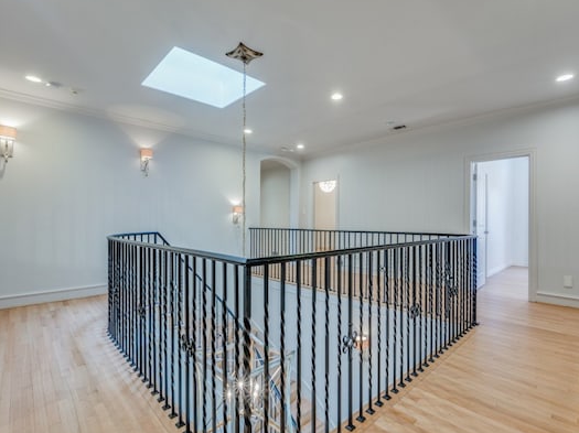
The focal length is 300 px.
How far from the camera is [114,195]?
4.89 m

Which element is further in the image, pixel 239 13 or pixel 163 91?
pixel 163 91

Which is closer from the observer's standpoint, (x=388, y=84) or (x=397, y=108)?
(x=388, y=84)

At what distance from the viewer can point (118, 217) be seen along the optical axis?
492 cm

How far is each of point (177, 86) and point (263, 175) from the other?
5.97 meters

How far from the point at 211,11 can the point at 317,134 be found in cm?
358

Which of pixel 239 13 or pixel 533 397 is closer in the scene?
pixel 533 397

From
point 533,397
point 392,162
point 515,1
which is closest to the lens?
point 533,397

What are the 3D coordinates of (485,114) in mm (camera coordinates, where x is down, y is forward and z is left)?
(-1518, 4467, -2930)

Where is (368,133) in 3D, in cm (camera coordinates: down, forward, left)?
(-155, 572, -151)

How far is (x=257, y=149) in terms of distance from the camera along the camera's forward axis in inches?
267

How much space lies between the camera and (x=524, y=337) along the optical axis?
2804 mm

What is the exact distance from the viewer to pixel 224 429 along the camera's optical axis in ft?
4.39

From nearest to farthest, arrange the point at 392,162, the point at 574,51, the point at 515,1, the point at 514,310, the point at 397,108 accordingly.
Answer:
the point at 515,1 < the point at 574,51 < the point at 514,310 < the point at 397,108 < the point at 392,162

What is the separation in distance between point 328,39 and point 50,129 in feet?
13.3

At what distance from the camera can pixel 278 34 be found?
8.85ft

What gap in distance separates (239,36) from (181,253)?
203 cm

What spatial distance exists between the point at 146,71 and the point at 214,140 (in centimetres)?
272

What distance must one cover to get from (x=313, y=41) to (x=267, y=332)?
8.38 feet

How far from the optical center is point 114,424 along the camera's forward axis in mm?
1732

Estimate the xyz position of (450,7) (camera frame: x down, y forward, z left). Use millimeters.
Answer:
(-1568, 2303, -1214)

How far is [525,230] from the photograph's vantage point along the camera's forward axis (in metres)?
7.60

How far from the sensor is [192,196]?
5832mm
